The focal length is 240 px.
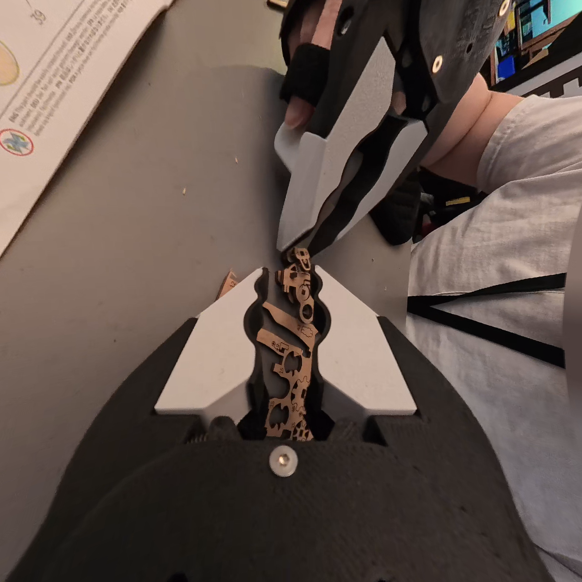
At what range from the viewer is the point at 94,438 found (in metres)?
0.058

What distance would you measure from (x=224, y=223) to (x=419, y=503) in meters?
0.137

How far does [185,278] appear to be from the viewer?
4.80 inches

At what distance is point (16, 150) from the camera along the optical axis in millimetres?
80

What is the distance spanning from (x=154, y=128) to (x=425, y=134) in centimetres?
14.8

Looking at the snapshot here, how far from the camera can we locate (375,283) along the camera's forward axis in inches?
10.37

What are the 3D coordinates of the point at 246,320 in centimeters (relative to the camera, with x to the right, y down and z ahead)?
(-1.7, 1.1, 9.5)

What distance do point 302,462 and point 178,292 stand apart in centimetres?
9.6

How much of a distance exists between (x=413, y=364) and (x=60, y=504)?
8.9 centimetres

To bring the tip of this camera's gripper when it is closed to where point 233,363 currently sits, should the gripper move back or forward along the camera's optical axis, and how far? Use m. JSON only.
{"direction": "back", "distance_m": 0.077}

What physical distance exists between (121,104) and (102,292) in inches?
3.26

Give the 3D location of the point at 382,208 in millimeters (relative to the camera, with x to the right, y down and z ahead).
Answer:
(96, -86, 255)

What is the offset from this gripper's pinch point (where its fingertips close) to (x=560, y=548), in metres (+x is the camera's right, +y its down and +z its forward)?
(0.213, 0.217, 0.039)

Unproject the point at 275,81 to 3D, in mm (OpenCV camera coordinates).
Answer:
(-11, -149, 174)

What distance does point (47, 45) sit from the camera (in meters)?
0.082

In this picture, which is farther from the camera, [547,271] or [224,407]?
[547,271]

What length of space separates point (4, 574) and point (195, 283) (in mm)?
113

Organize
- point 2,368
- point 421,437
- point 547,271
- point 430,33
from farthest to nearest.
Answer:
point 547,271
point 430,33
point 2,368
point 421,437

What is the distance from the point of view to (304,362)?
173 mm

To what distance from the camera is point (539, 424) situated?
21.6cm

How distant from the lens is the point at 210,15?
0.462ft

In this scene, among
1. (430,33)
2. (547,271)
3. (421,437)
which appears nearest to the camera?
(421,437)

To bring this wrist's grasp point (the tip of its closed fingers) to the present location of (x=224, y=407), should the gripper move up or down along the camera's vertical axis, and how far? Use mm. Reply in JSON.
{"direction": "down", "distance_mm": 46}

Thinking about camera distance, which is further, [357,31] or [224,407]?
[357,31]

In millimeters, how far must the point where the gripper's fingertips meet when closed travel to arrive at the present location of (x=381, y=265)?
160

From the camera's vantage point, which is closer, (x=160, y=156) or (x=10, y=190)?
(x=10, y=190)

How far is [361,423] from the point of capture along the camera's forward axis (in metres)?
0.064
